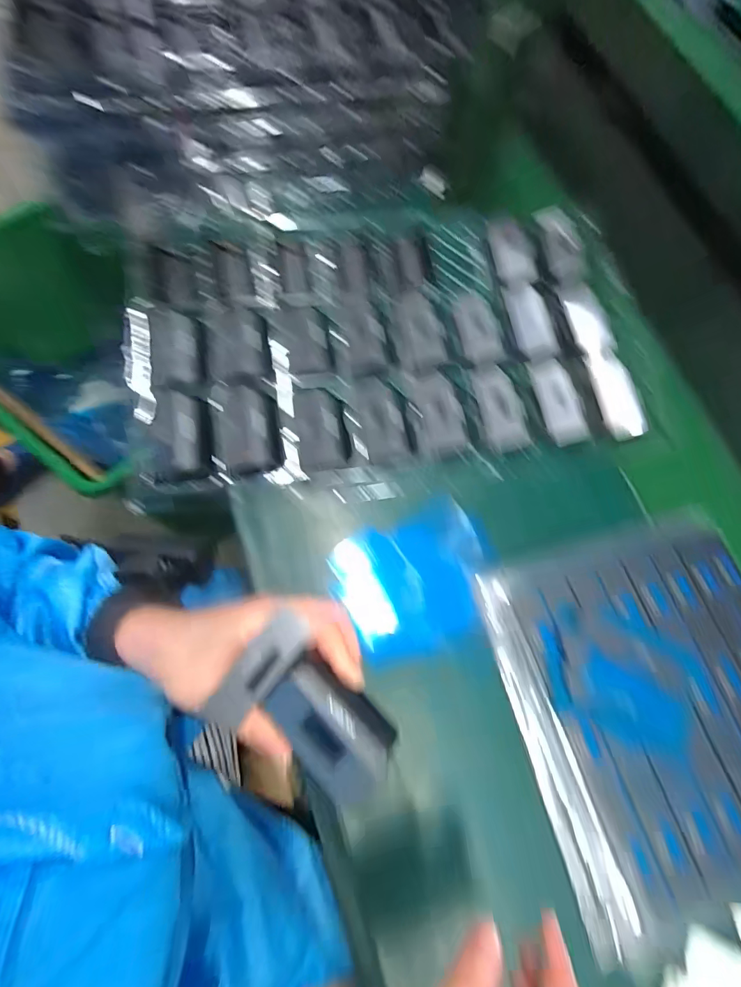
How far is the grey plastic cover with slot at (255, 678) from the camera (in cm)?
24.3
